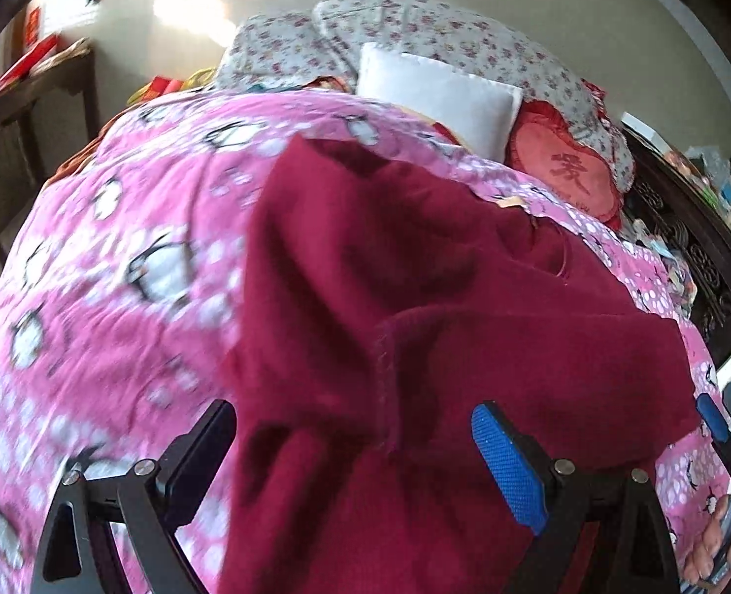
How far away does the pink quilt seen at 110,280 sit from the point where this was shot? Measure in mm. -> 146
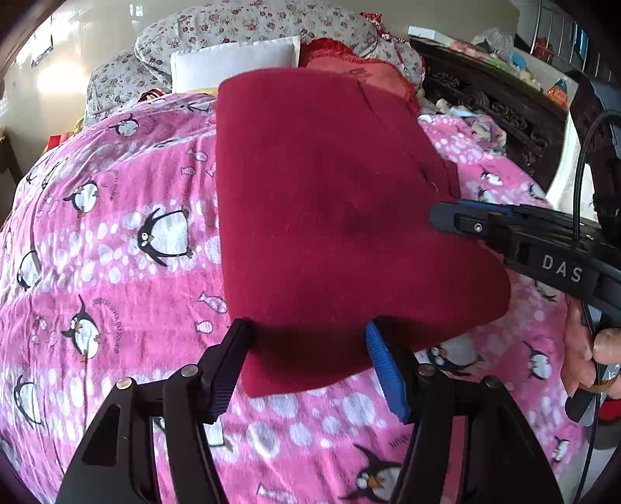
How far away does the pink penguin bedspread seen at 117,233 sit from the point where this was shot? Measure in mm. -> 155
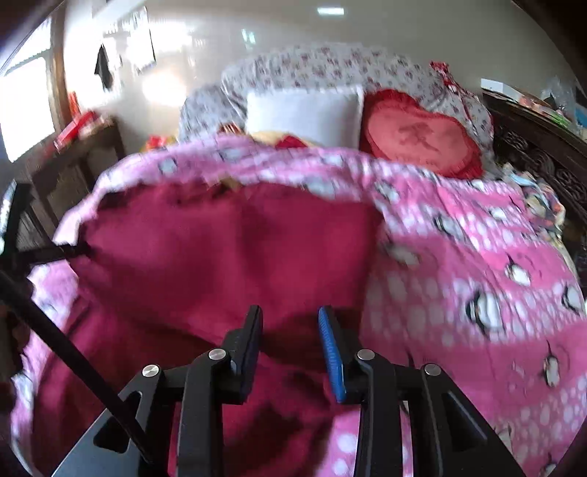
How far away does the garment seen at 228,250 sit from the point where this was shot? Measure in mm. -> 174
